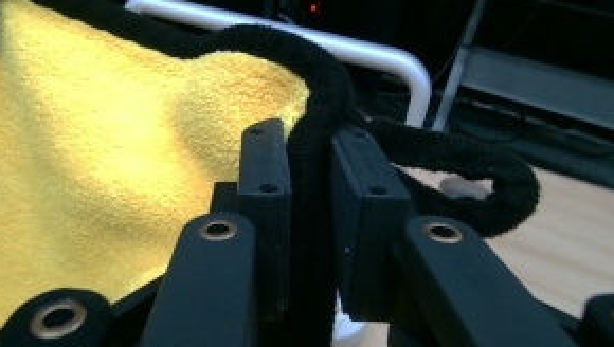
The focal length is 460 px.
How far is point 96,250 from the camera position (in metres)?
0.130

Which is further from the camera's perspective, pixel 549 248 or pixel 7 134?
pixel 549 248

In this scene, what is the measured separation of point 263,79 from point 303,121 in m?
0.014

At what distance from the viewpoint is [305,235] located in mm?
89

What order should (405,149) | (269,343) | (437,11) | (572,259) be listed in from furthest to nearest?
(437,11), (572,259), (405,149), (269,343)

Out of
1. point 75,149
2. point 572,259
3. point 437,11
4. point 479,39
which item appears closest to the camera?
point 75,149

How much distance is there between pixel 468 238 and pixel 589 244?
0.410m

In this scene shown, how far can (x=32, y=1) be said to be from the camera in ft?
0.469

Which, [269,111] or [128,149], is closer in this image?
[269,111]

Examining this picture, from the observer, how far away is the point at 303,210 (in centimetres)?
9.0

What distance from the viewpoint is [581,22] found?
1.628 m

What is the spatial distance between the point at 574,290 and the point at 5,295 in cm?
37.6

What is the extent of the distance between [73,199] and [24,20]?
63 mm

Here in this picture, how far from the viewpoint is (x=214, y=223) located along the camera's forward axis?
69mm

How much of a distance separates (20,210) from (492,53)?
1642 mm

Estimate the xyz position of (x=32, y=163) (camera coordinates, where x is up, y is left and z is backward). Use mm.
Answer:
(3, 94, -149)

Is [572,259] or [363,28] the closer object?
[572,259]

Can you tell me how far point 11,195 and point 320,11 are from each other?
2.041 meters

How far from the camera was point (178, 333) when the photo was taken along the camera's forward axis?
5.0 cm

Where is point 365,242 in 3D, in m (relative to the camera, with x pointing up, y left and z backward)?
(-0.011, -0.009, -0.077)

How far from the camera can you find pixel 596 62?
165.8cm

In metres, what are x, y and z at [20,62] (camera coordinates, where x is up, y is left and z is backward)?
(0.037, 0.096, -0.143)

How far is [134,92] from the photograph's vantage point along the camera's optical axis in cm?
14.6
